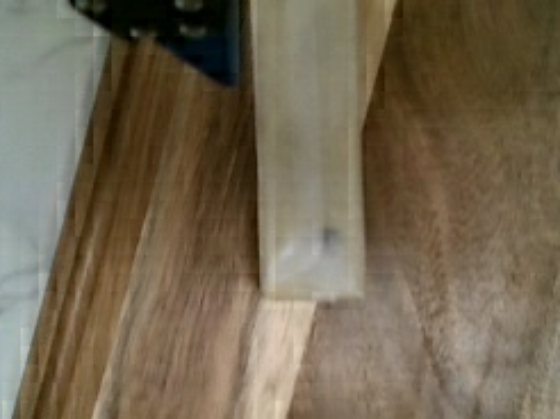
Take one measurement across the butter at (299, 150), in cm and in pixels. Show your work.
True span ≈ 3.0 cm
Endpoints: (258, 150), (360, 150)
Span in the image = 360 - 258 = 102 px
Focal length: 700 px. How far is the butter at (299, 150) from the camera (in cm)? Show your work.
Distance = focal length × true span / span in the image = 700 × 3.0 / 102 = 20.6 cm
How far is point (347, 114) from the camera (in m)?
0.203
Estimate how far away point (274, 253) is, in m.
0.209
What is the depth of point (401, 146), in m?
0.234
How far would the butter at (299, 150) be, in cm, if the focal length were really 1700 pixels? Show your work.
Distance = focal length × true span / span in the image = 1700 × 3.0 / 102 = 50.0 cm
